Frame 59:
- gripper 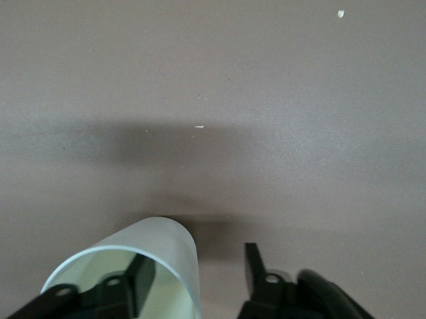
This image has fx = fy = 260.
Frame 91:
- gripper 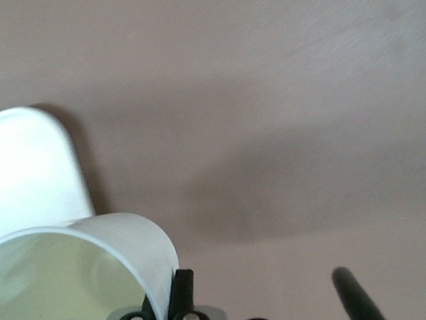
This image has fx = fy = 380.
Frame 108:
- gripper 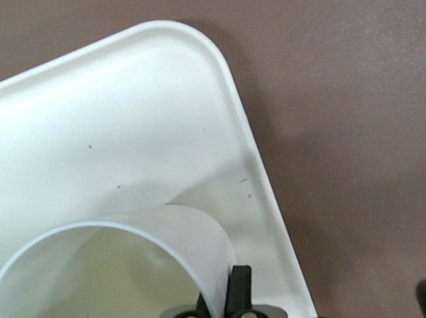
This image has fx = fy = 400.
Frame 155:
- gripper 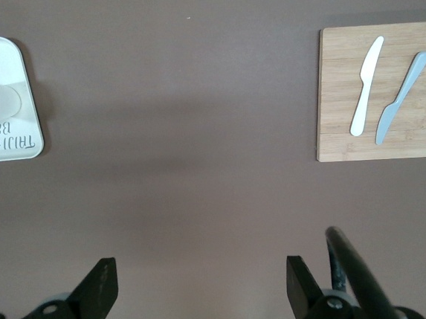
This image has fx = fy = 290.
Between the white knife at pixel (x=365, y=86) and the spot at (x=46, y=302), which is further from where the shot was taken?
The white knife at pixel (x=365, y=86) is the more distant one.
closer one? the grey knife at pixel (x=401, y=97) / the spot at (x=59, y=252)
The grey knife at pixel (x=401, y=97) sits closer.
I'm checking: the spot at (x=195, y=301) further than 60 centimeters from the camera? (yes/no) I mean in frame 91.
no
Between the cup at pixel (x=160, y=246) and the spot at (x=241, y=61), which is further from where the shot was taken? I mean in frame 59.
The spot at (x=241, y=61) is further.
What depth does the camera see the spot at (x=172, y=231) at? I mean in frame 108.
14.5 centimeters.
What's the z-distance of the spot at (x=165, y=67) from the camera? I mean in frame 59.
It's about 18.6 centimeters away.
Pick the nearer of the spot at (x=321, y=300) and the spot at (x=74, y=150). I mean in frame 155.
I'd say the spot at (x=321, y=300).
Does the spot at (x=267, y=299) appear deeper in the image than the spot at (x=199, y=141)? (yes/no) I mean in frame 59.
no
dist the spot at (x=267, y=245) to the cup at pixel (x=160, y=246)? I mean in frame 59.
9.3 centimeters or so.
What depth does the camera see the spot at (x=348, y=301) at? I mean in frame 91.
The camera is 23.3 centimeters from the spot at (x=348, y=301).
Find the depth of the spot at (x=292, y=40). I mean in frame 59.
Maybe 18.1 centimeters.
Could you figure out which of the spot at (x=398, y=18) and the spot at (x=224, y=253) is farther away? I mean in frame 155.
The spot at (x=224, y=253) is more distant.
